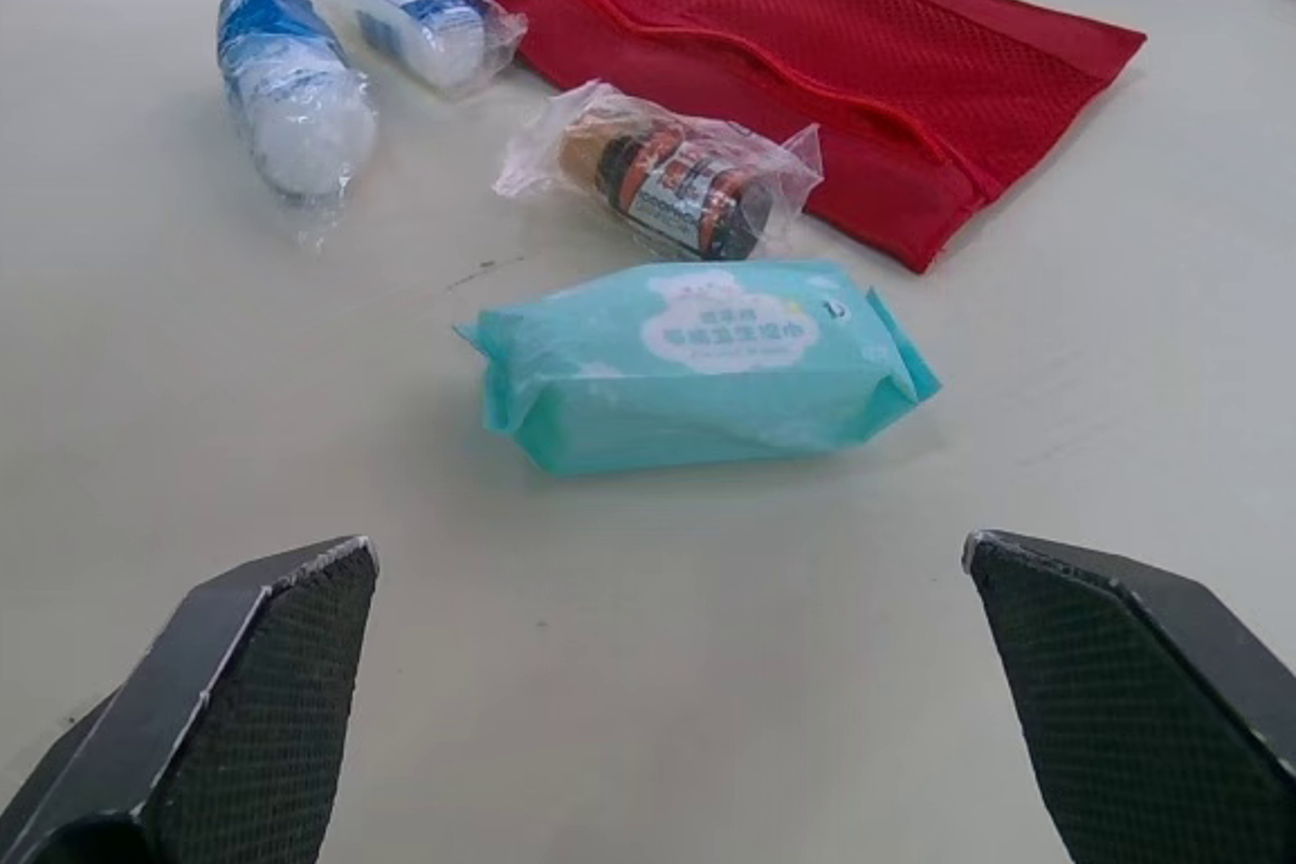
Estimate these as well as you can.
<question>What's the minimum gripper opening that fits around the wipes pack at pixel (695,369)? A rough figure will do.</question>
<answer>About 5 centimetres.</answer>
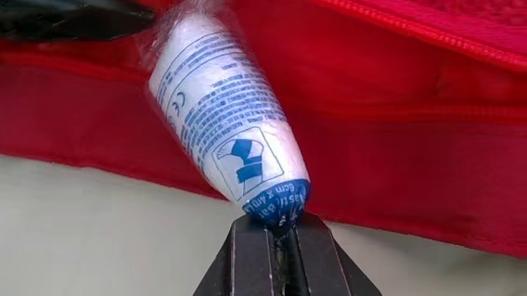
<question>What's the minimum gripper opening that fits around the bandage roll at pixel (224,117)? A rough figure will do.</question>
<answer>About 3 centimetres.</answer>
